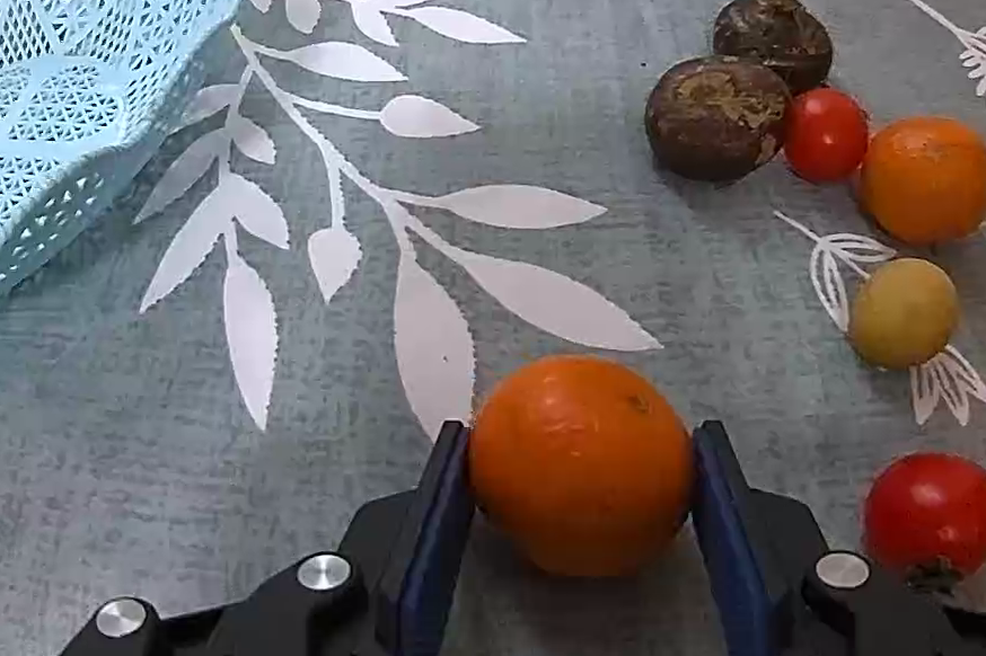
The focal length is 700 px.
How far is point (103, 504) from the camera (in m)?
0.11
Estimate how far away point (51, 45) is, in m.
0.20
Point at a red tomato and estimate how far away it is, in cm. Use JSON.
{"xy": [825, 127], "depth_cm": 18.5}
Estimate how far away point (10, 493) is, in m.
0.11
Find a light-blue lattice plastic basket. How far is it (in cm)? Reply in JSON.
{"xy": [23, 97], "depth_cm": 18.3}
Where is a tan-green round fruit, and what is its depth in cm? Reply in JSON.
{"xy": [907, 310], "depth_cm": 14.7}
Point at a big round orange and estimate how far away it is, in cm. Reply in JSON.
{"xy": [581, 453], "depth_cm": 10.4}
